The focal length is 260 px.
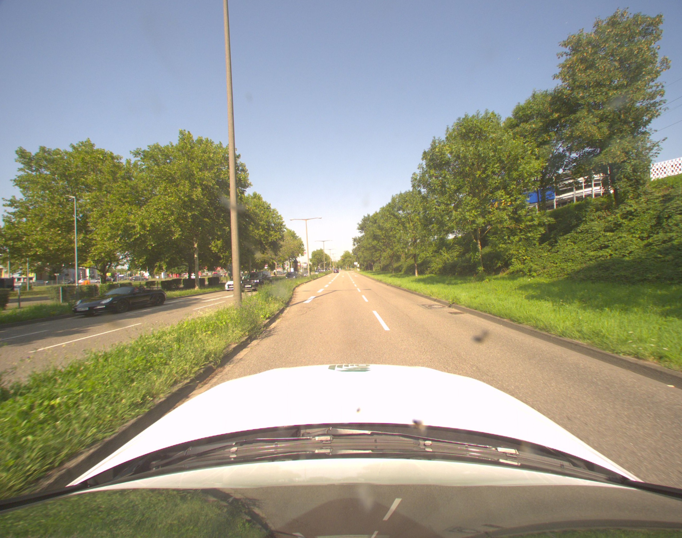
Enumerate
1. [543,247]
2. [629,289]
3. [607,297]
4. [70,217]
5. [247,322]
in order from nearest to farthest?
1. [247,322]
2. [607,297]
3. [629,289]
4. [543,247]
5. [70,217]

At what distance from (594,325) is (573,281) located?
8303mm

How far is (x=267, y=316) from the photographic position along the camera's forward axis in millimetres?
7262

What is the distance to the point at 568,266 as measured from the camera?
13.1m

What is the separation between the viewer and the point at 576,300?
24.4 feet

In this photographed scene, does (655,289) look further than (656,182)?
No

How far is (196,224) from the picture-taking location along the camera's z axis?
21.9 metres

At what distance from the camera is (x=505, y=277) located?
1666cm

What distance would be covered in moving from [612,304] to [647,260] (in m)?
5.59

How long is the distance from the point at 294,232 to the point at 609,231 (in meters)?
62.4

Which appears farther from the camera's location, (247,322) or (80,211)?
(80,211)

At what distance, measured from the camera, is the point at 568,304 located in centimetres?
694

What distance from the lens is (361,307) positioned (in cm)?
1022

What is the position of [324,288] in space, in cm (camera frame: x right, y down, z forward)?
(-188, 178, 2194)

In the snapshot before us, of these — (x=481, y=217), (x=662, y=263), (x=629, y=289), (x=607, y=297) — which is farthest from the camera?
(x=481, y=217)

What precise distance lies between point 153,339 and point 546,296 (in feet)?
35.3

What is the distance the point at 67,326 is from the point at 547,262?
22293 mm

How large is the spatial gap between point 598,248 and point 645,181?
4885mm

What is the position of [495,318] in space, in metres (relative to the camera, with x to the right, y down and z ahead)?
(4.11, 1.38, 7.01)

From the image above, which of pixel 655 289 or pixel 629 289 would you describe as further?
pixel 629 289

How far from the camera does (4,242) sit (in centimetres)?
2028

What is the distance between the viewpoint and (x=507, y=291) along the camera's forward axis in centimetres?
1005

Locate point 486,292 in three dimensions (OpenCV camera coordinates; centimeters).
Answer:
(588, 104, 1063)
